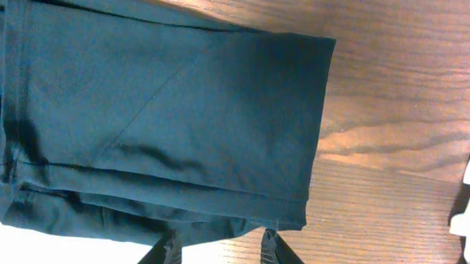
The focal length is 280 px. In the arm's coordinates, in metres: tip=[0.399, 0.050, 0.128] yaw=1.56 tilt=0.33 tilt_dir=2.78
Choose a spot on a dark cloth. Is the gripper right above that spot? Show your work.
Dark cloth: pixel (161, 99)
Spot straight below the gripper: (205, 175)
Error right in the image: about -0.033 m
Error up in the image: about 0.059 m
Image right, in the arm's axes = (cos(yaw), sin(yaw)) = (cos(1.56), sin(1.56)) = (0.011, 1.000)
Image up, in the arm's axes = (-sin(yaw), cos(yaw)) = (-1.000, 0.011)
Move = error right * image right + error up * image up = -0.033 * (0.011, 1.000) + 0.059 * (-1.000, 0.011) = (-0.059, -0.032) m
Goal = tip + move = (0.399, 0.050) + (-0.059, -0.032) = (0.340, 0.018) m
Length of the move = sqrt((-0.059)^2 + (-0.032)^2) = 0.067 m
Lined up (within 0.02 m)? 0.067 >= 0.02, so no
